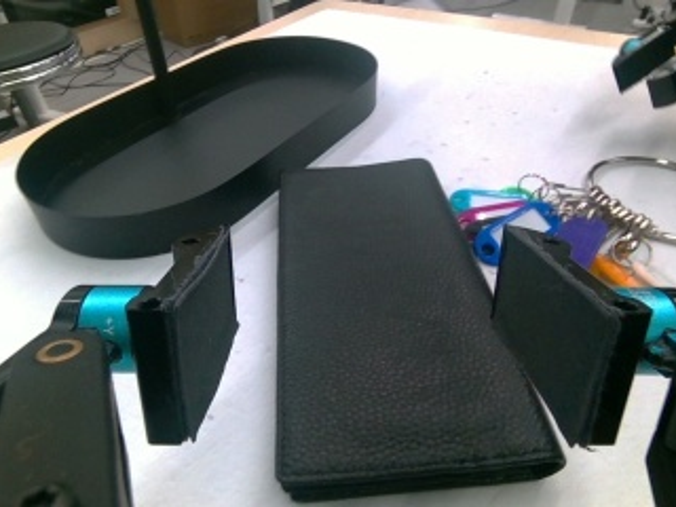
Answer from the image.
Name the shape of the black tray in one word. Oval
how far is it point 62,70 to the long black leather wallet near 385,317 The real-world distance between point 62,70 and the long black leather wallet near 385,317 is approximately 105.4 centimeters.
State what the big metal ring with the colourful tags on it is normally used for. Holding keys together
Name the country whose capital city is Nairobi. Kenya
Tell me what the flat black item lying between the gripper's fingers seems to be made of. It seems to be made of black leather.
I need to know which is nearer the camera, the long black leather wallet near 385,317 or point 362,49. Of the long black leather wallet near 385,317 and point 362,49, nearest the camera position is the long black leather wallet near 385,317.
